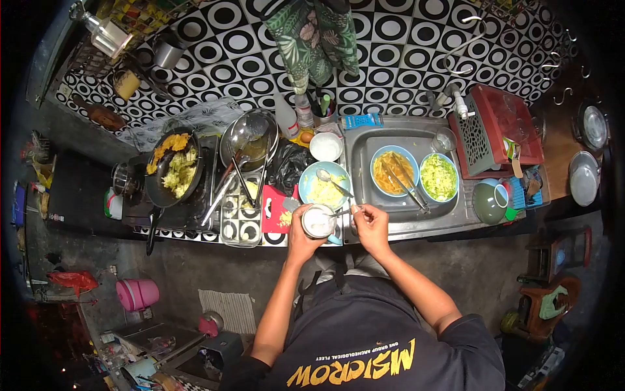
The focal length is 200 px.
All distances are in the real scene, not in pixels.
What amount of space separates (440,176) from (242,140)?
78.7cm

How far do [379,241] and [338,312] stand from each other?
0.181 m

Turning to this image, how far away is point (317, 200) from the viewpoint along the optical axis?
70.7cm

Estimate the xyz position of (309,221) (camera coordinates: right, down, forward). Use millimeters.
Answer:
(-5, 94, 583)

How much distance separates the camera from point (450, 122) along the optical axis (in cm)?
72.0

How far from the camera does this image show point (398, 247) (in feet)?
4.531

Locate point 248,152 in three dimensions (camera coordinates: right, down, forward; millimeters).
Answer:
(-254, -148, 777)

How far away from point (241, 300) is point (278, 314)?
130.8cm

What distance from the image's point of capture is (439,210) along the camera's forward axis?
0.770 m

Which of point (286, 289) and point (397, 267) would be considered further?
point (286, 289)

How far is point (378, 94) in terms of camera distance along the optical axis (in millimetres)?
655

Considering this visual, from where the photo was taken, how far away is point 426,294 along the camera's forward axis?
0.356 m

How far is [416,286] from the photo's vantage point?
37.3cm

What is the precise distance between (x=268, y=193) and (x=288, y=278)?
377 millimetres

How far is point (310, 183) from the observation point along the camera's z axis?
2.412 ft

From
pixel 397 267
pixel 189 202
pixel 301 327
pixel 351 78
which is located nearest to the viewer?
pixel 301 327

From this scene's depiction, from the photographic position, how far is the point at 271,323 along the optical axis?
0.417 meters

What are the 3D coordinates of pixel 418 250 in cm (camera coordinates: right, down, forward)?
(85.9, 49.4, 139.5)

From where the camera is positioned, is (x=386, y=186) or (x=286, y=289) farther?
(x=386, y=186)

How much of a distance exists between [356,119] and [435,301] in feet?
2.297

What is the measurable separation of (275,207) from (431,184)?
0.590 metres

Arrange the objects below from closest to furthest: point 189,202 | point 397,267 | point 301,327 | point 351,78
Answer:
point 301,327
point 397,267
point 351,78
point 189,202
